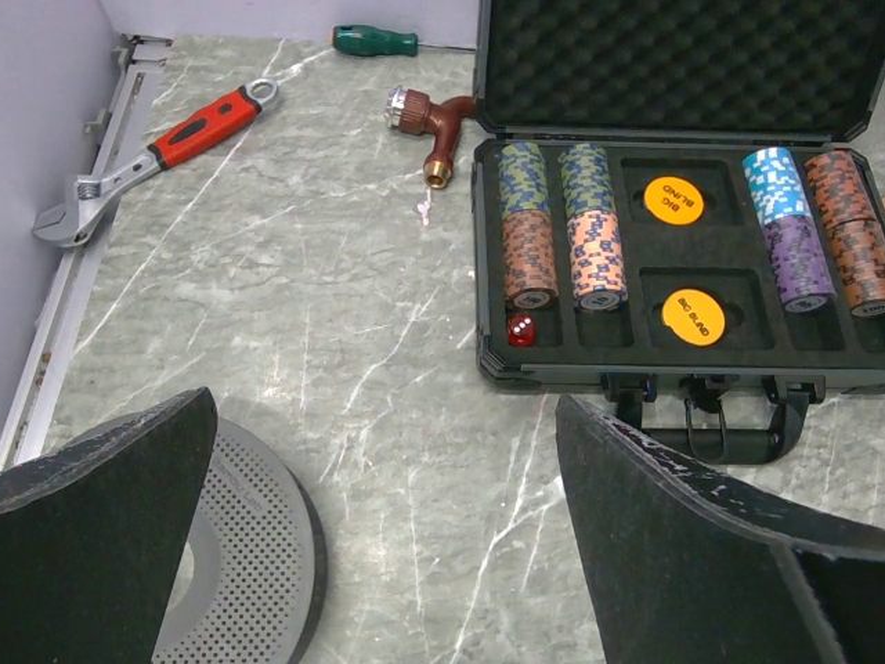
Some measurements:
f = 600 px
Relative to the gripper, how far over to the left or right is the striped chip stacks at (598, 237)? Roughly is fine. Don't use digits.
Fifteen centimetres right.
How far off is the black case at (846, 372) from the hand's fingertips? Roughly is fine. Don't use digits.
Forty-two centimetres.
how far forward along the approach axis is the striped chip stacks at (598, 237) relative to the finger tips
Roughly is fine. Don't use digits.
Twenty-six centimetres.
